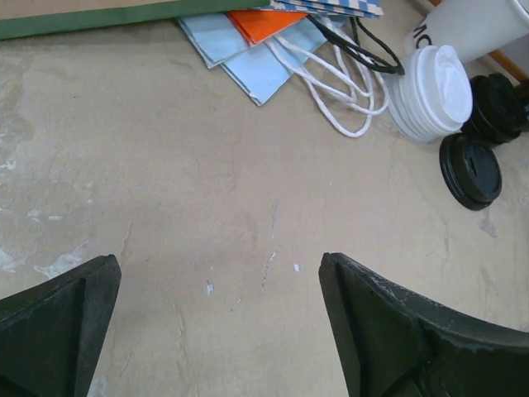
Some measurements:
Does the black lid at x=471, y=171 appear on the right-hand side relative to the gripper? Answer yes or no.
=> Yes.
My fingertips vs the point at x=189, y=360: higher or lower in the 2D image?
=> Higher.
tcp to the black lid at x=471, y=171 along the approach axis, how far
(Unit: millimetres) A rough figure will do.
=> 194
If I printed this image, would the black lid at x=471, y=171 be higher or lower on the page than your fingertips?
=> Higher.
